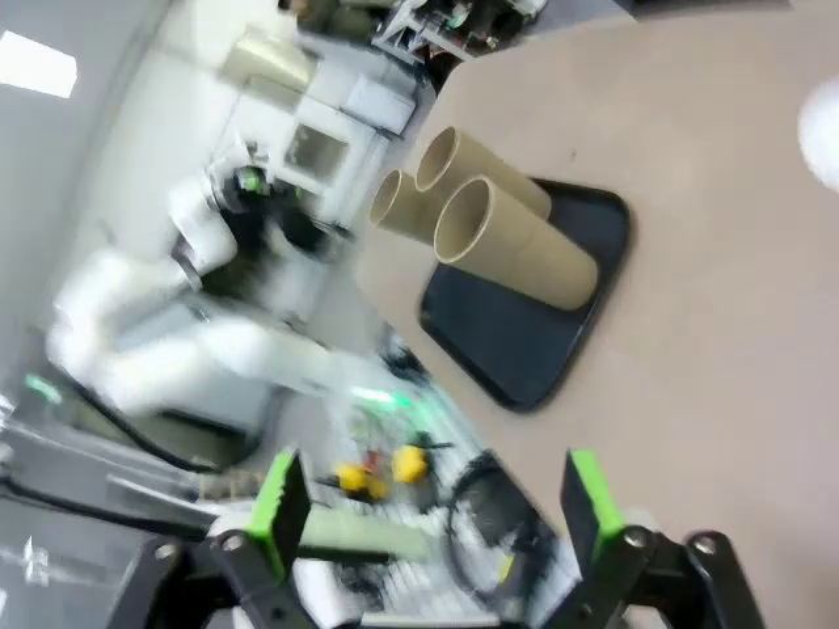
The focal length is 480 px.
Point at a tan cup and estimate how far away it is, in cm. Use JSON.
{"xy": [488, 235], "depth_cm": 38.6}
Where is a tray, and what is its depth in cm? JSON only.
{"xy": [517, 343], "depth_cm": 54.3}
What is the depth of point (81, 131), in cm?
281.2
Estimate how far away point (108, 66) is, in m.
2.65
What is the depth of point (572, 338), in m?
0.47
